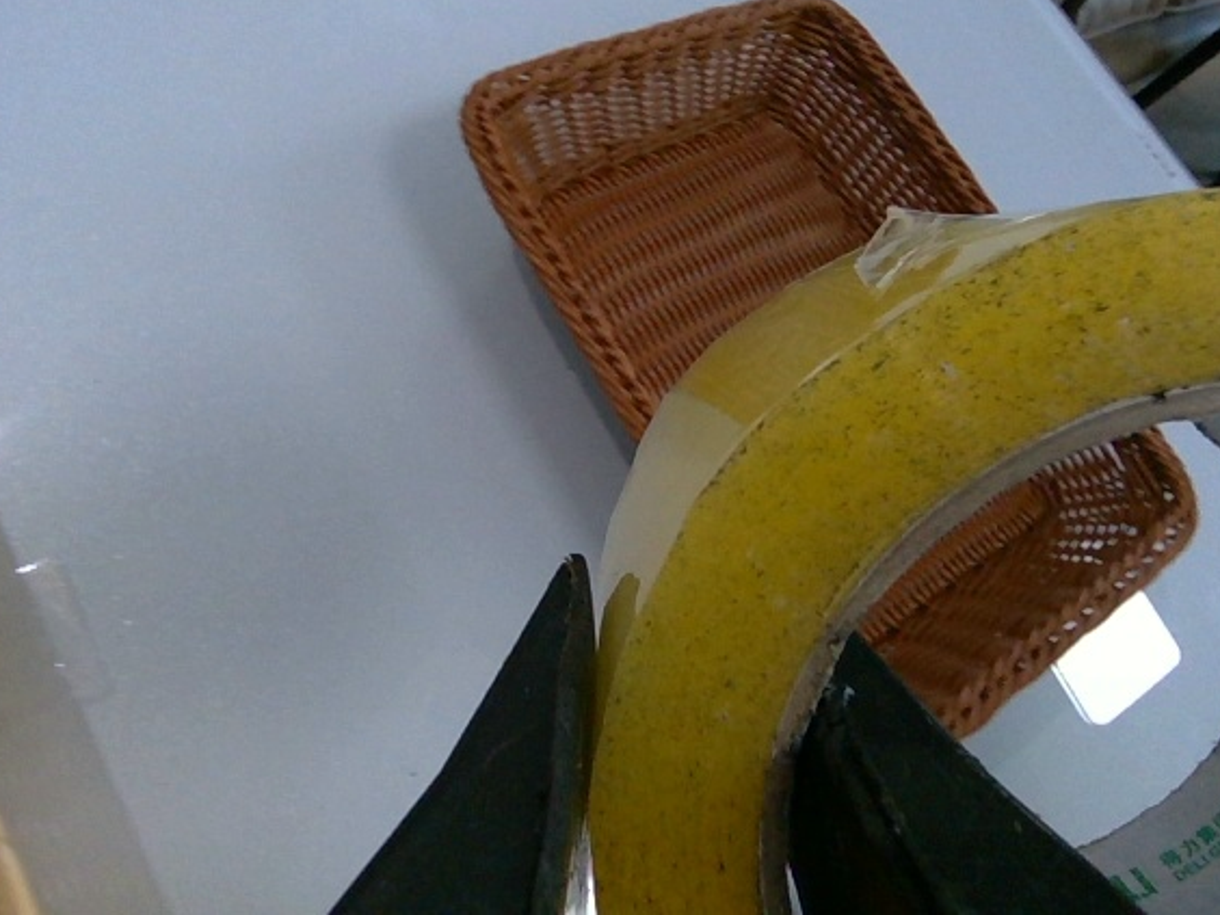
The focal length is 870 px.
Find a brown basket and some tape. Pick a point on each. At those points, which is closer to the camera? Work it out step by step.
Brown basket: at (680, 167), depth ≈ 48.8 cm
Tape: at (862, 412), depth ≈ 6.9 cm
Compare the depths: 6.9 < 48.8
Answer: tape
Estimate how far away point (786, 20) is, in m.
0.482
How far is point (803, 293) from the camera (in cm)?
9.6
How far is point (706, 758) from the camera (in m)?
0.074
